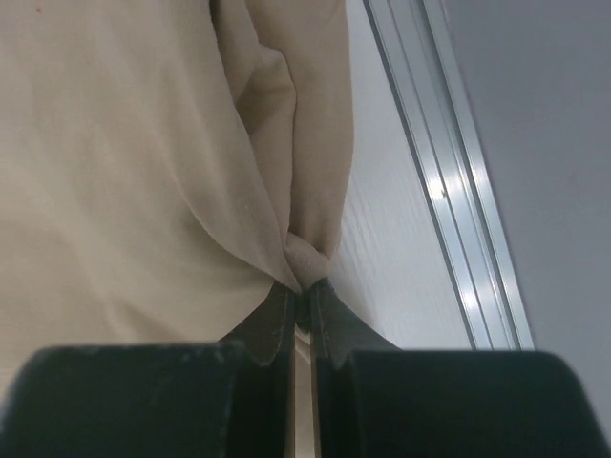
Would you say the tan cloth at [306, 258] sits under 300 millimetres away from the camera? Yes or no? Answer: yes
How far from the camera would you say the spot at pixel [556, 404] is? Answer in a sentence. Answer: The depth is 30 millimetres.
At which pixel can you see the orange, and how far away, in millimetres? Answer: I can't tell, because I don't see any orange.
